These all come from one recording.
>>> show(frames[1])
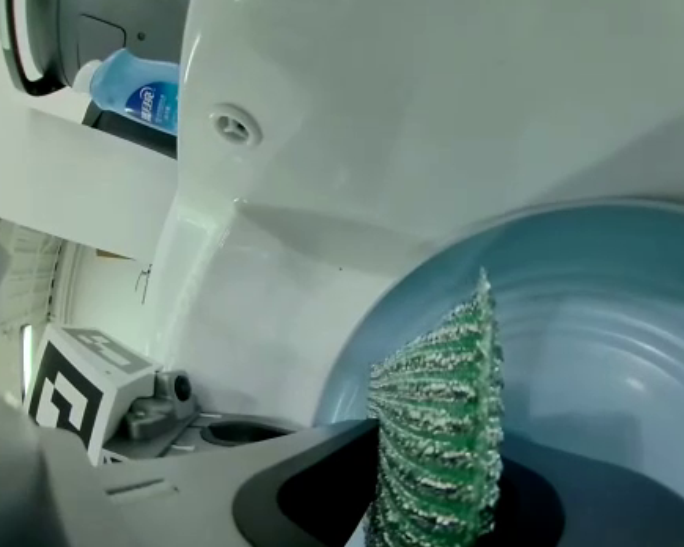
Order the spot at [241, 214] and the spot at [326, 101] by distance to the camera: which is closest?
spot at [326, 101]

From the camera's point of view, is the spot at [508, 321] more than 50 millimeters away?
Yep.

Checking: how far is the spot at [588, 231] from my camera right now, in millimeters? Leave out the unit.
50

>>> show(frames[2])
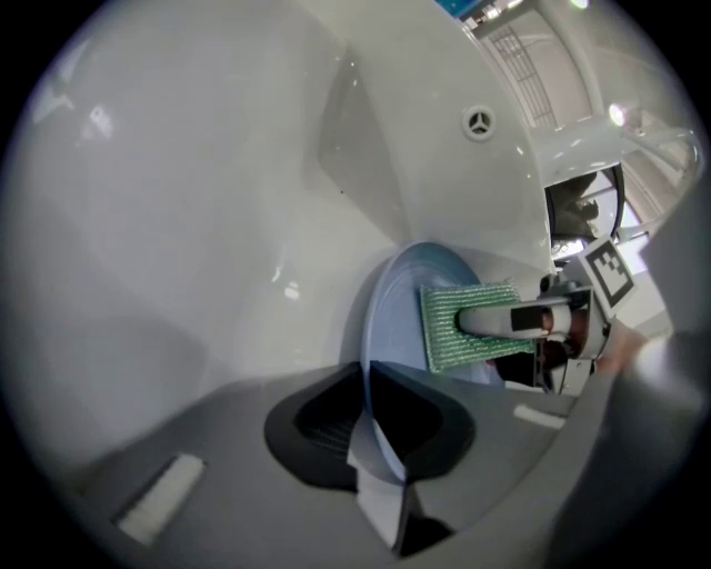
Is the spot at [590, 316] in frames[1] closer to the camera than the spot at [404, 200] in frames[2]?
Yep.

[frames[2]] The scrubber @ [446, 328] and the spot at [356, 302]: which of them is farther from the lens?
scrubber @ [446, 328]

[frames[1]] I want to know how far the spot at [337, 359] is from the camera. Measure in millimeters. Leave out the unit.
171

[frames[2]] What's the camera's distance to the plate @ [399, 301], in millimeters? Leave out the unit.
143

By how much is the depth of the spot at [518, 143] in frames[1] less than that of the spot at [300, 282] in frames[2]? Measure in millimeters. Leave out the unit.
41

